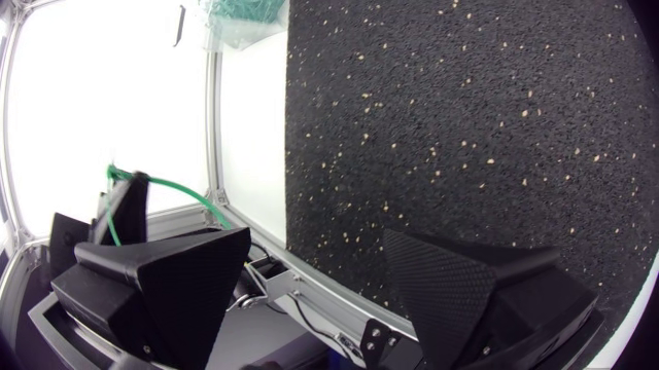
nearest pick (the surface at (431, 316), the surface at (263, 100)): The surface at (431, 316)
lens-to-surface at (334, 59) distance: 0.29 m
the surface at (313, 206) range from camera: 0.37 m
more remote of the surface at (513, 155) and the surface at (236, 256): The surface at (513, 155)
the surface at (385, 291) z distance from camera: 0.29 m
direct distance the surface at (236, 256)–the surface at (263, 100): 0.42 m
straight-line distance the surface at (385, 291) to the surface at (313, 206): 0.17 m
